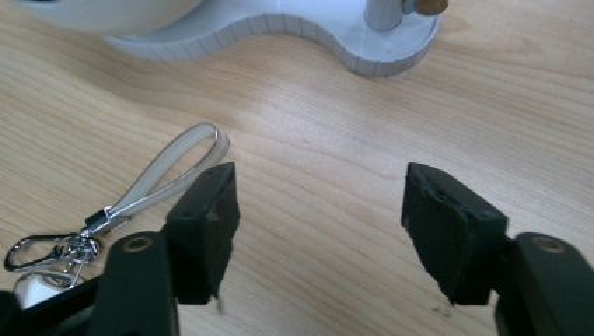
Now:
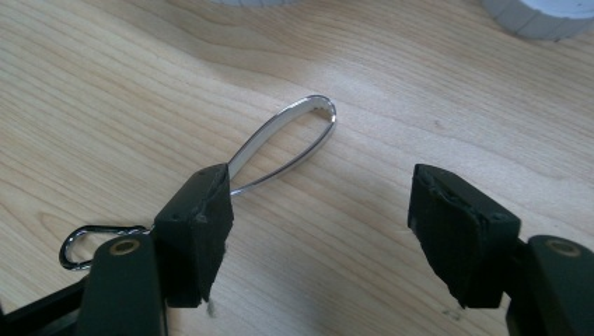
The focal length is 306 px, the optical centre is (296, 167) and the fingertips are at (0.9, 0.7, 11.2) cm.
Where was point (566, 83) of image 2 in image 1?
[395, 107]
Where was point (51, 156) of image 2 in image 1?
[7, 180]
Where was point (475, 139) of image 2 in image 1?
[333, 151]
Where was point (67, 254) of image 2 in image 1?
[11, 258]
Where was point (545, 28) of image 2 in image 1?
[369, 69]
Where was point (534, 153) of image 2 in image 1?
[376, 160]
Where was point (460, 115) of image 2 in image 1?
[321, 134]
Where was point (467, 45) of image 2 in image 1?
[324, 82]
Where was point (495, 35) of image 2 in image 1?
[343, 74]
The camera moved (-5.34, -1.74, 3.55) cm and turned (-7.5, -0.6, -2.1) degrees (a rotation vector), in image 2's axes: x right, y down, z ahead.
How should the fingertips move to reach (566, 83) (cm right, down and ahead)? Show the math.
Match in image 1: (395, 107)
Lens distortion: small
With the camera's turn undone = (395, 107) rotated by (7.5, 0.6, 2.1) degrees = (405, 68)
Shift in x = 405 - 566 = -161 px
Pixels from centre = 405 - 296 = 109 px
Depth = (focal length * move right - pixels from centre * move ahead) / shift = (306 * (-5.34) - 109 * 3.55) / (-161) = (-1634.04 - 386.95) / (-161) = -2020.99 / (-161) = 12.6 cm
Right of the camera: about 11.3 cm
Down from the camera: about -3.5 cm
From the fingertips = (right, down, depth) - fingertips = (11.3, -3.5, 12.6) - (0.9, 0.7, 11.2) = (10.4, -4.2, 1.4) cm
Between the fingers? no
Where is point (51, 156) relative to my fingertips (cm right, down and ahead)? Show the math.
Match in image 1: (7, 180)
Lens distortion: small
With the camera's turn undone = (7, 180) rotated by (7.5, 0.6, 2.1) degrees = (12, 129)
Shift in x = 12 - 51 = -39 px
Pixels from centre = 12 - 296 = -284 px
Depth = (focal length * move right - pixels from centre * move ahead) / shift = (306 * (-5.34) - (-284) * 3.55) / (-39) = (-1634.04 - (-1008.2)) / (-39) = -625.84 / (-39) = 16.0 cm
Right of the camera: about -13.0 cm
Down from the camera: about -0.6 cm
From the fingertips = (right, down, depth) - fingertips = (-13.0, -0.6, 16.0) - (0.9, 0.7, 11.2) = (-13.9, -1.3, 4.8) cm
Between the fingers? no
